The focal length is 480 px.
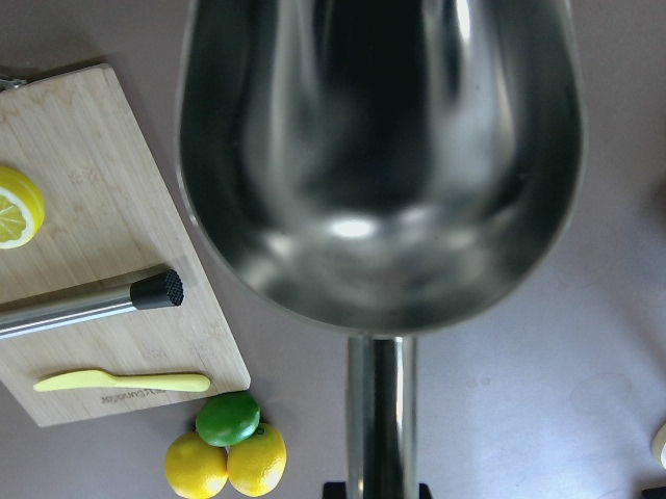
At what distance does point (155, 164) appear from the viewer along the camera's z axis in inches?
15.11

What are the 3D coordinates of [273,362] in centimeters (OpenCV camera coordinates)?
(-6.4, 11.9, 50.2)

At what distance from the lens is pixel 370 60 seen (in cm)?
13.3

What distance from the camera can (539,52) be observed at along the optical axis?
14.4 centimetres

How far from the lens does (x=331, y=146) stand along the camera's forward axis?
5.47 inches

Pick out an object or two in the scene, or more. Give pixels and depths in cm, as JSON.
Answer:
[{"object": "steel cylinder", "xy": [73, 307], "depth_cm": 40.9}, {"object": "yellow knife", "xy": [119, 384], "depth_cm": 47.7}, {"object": "scoop", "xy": [375, 155], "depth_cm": 13.8}, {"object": "cutting board", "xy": [94, 208], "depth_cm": 38.7}]

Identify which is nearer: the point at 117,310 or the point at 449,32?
the point at 449,32

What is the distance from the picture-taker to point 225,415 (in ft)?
1.593

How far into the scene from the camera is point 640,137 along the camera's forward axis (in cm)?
39.1

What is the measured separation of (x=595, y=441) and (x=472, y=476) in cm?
15.7

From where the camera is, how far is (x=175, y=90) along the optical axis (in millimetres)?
352

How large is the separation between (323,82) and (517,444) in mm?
582

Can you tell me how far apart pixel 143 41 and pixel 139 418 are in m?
0.400

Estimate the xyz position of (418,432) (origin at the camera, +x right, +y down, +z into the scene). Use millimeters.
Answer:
(100, 219, 570)

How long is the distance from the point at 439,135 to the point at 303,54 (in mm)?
45

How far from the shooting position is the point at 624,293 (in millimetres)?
474

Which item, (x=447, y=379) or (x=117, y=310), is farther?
(x=447, y=379)

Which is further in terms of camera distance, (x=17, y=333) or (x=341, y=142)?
(x=17, y=333)
